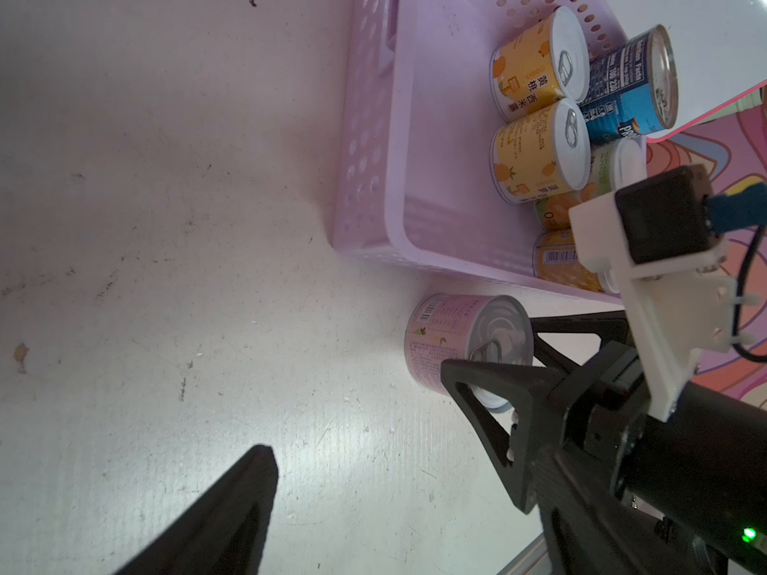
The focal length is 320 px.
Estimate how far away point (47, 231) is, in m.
0.130
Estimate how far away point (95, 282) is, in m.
0.138
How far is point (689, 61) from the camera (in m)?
0.383
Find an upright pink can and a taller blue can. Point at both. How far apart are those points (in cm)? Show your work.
Upright pink can: pixel (445, 339), depth: about 21.5 cm
Taller blue can: pixel (624, 89), depth: about 29.2 cm
Gap across the image: about 26.4 cm
Depth gap = 29.2 - 21.5 = 7.7 cm
Distance = sqrt(gap across the image^2 + depth gap^2) = sqrt(26.4^2 + 7.7^2) = 27.5 cm
